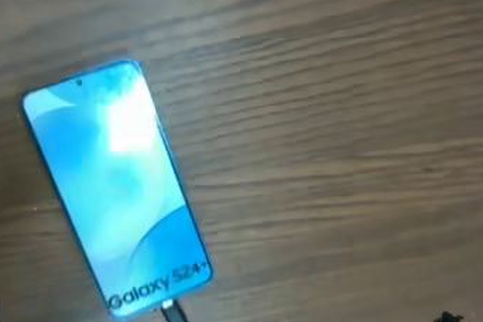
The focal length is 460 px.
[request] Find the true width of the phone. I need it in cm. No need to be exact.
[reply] 7 centimeters
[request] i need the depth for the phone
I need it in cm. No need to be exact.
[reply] 28 centimeters
